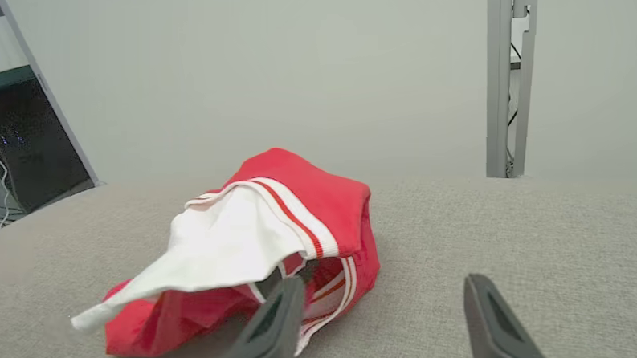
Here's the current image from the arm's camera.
Between the surface at (496, 269) and the surface at (395, 183), what's the distance (mm)? A rough figure will do. Digits only.
Answer:
206
How far off is the surface at (395, 183) from whoever took this picture (mm)? A rough figure will do. Digits only.
Answer:
446
Guess how far the surface at (57, 268) is from the lens. (Unit: mm) A rough figure will do. Digits only.
Answer:
395
What is the direct line distance between the surface at (129, 217) and the surface at (317, 40) (mm)? A rough figure will do. Digits only.
Answer:
428
How much distance separates the camera from the surface at (397, 301) (mm)? A rough figure will do. Digits only.
Answer:
242
Does the surface at (617, 246) sit beyond the 100 mm mark from the camera? Reply YES or NO.
Answer:
YES
Depth estimate for the surface at (496, 269), please. (Unit: mm) A rough figure will do. Digits only.
Answer:
251
